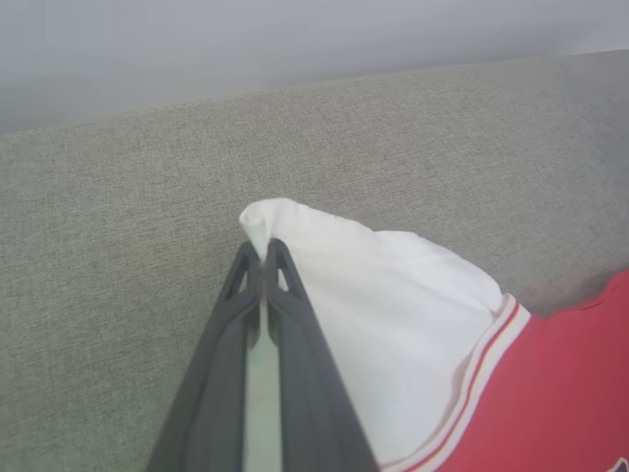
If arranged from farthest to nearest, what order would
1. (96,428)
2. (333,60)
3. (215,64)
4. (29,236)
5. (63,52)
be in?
1. (333,60)
2. (215,64)
3. (63,52)
4. (29,236)
5. (96,428)

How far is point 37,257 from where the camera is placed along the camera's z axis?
0.157 m

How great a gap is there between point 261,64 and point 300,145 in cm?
20.1

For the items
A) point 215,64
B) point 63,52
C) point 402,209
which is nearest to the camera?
point 402,209

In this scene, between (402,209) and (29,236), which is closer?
(29,236)

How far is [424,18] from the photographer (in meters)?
0.389

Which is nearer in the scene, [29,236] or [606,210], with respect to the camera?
[29,236]

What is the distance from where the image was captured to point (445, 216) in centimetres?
22.6

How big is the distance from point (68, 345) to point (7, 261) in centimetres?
5.9

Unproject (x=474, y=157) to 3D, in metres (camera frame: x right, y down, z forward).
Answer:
(0.120, -0.060, 0.255)

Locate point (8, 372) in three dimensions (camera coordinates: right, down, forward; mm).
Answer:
(-145, 66, 136)

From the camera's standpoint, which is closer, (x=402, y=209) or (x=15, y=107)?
(x=402, y=209)

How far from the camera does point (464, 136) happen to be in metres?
0.263

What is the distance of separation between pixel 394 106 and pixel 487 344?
0.181 meters

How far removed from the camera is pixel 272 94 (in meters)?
0.243

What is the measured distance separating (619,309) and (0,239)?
1.277 feet

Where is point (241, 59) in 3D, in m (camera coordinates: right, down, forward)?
(-0.081, -0.198, 0.346)

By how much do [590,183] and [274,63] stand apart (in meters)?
0.327

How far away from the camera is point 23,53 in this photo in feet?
0.815

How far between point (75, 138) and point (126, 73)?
16.2cm

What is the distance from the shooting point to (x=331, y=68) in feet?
1.337

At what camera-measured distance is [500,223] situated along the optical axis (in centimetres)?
23.5

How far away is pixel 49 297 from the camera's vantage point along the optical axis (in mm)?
152
